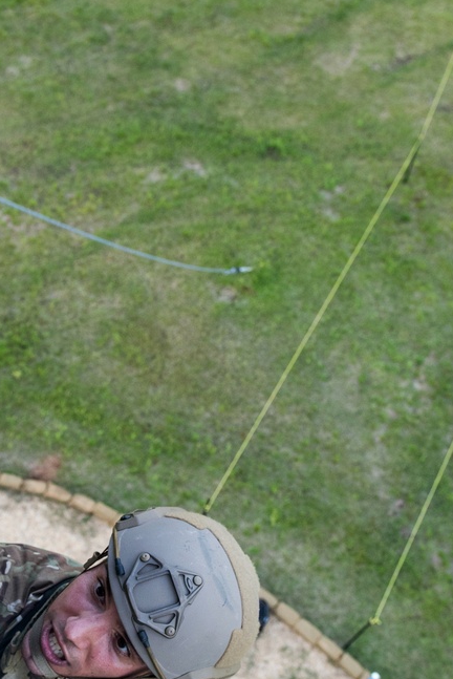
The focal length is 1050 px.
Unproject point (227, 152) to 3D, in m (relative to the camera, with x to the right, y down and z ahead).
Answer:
(0.00, -1.75, 10.23)

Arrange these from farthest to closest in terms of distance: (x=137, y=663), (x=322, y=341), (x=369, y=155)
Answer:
(x=369, y=155) → (x=322, y=341) → (x=137, y=663)

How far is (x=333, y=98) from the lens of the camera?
11024 millimetres

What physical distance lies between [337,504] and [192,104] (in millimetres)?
4639

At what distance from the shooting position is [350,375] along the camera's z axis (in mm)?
8675

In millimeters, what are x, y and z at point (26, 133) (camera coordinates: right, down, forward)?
(-1859, -1884, 9927)

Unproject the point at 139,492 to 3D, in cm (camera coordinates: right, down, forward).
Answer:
(-63, 112, 753)

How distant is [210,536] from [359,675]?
401 cm

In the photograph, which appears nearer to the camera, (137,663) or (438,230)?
(137,663)

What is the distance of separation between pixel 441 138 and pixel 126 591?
848 centimetres

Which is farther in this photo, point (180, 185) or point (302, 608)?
point (180, 185)

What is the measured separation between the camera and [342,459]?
8.15m

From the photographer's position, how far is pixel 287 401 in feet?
27.5

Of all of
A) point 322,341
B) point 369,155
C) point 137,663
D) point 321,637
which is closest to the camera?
point 137,663

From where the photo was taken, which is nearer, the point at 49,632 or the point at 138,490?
the point at 49,632

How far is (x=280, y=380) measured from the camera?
8470 mm

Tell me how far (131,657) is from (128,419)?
474 cm

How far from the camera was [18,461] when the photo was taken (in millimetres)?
7634

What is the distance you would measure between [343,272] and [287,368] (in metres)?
1.26

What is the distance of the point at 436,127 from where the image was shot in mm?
10964

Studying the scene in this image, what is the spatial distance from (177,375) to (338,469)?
1.47m

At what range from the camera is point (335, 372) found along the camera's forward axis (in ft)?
28.5

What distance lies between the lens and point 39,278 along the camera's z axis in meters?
8.78
